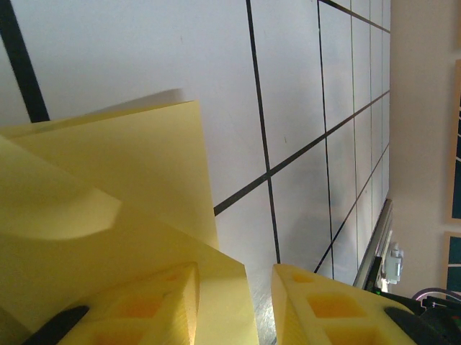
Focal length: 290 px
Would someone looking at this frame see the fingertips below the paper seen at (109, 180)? yes
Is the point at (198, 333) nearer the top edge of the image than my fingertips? no
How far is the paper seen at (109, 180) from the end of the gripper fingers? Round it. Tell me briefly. roughly 2 in
